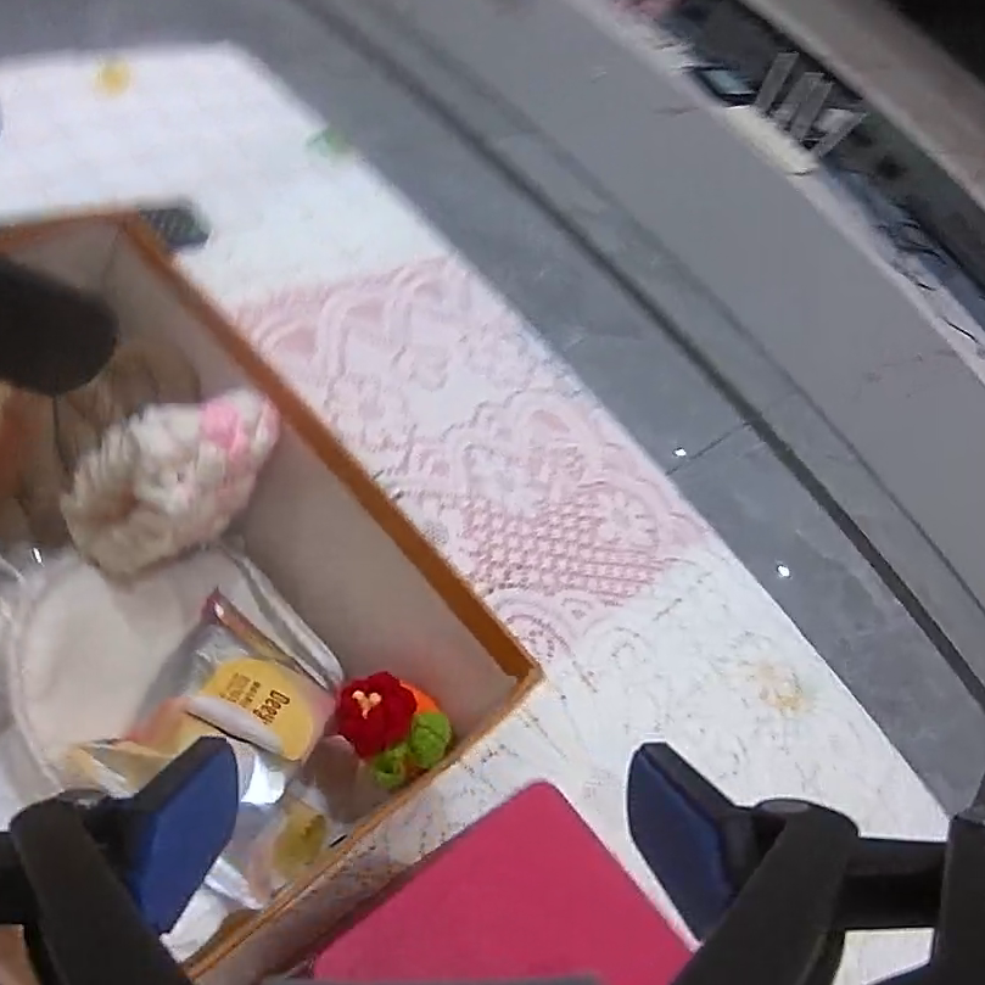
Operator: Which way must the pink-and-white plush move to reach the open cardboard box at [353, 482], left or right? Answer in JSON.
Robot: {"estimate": "right"}
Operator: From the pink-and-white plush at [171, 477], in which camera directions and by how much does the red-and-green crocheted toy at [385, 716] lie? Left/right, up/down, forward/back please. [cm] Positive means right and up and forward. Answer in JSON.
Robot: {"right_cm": 7.9, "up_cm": -9.8, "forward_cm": 4.5}
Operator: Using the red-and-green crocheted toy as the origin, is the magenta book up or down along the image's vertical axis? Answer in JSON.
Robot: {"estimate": "down"}
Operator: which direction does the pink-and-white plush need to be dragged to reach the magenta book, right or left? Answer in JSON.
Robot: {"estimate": "right"}
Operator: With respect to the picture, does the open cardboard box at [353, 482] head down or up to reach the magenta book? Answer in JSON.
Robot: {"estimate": "down"}
